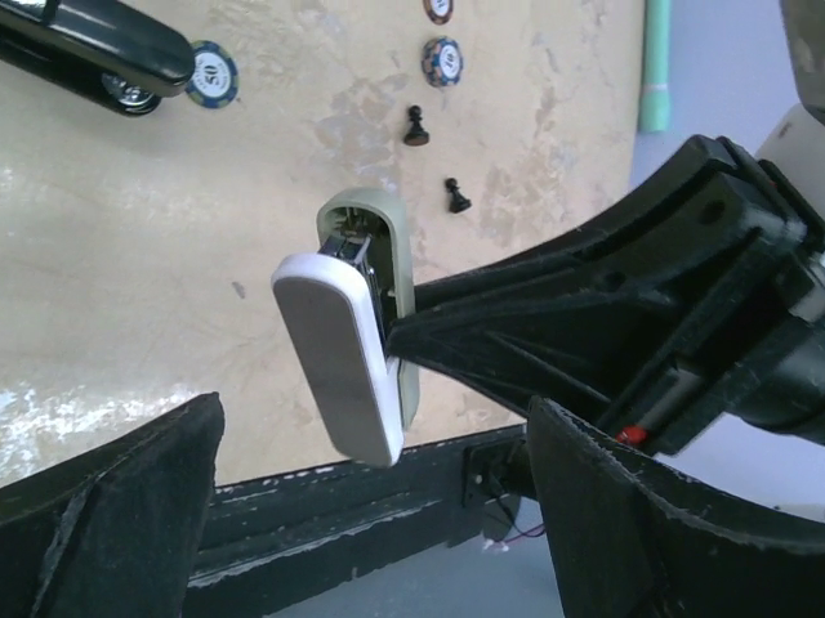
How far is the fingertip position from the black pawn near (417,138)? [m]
It's 0.374 metres.
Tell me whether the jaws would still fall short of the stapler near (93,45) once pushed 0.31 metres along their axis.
no
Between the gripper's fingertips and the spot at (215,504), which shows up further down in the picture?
The spot at (215,504) is further down in the picture.
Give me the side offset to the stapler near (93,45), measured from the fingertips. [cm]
12.8 centimetres left, roughly.
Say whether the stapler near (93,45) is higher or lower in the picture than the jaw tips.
The stapler near (93,45) is higher in the picture.
